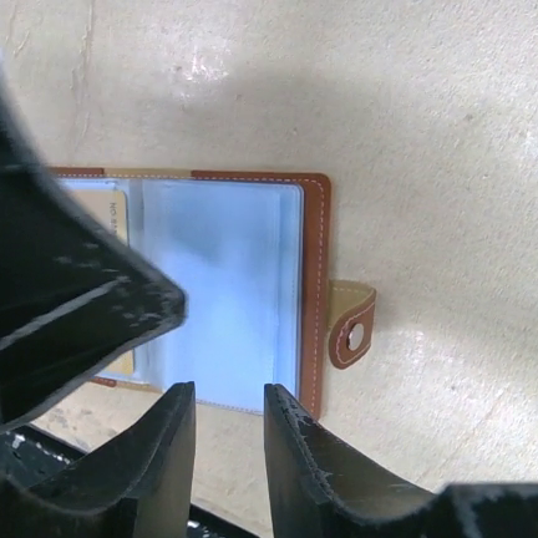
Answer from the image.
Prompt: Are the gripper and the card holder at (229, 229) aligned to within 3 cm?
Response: Yes

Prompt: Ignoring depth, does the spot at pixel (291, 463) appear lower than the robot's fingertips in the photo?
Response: Yes

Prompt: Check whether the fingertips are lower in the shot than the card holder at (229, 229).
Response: Yes

